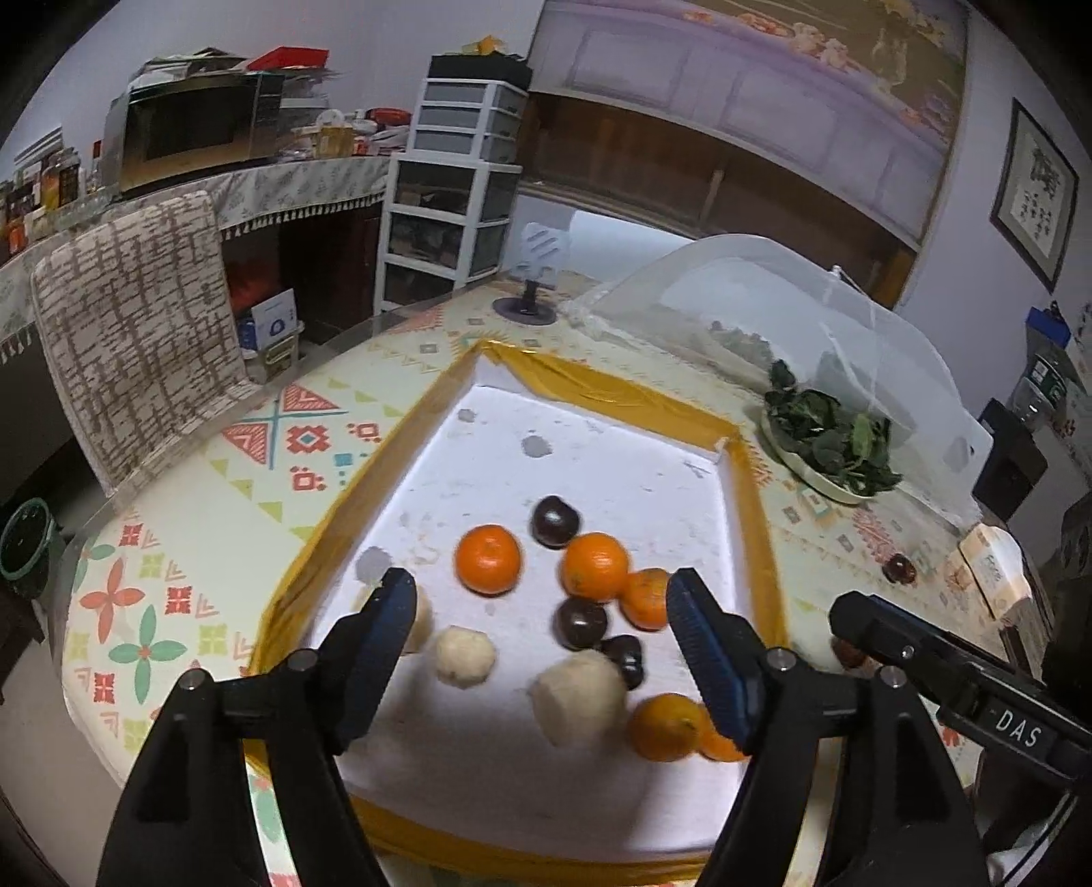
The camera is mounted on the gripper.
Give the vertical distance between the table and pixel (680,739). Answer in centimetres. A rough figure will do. It's 3 centimetres up.
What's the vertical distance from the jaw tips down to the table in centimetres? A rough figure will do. The drop is 8 centimetres.
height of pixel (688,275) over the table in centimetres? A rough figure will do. It's 10 centimetres up.
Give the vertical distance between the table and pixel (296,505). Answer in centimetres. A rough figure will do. Its height is 0 centimetres.
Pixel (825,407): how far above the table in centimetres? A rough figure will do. It's 7 centimetres up.
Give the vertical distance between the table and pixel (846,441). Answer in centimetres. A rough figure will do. Its height is 6 centimetres.
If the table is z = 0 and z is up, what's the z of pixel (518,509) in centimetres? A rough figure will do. Its height is 0 centimetres.
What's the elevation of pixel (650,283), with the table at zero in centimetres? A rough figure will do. It's 7 centimetres up.
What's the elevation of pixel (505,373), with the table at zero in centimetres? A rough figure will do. It's 2 centimetres up.
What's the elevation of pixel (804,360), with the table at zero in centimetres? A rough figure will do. It's 6 centimetres up.
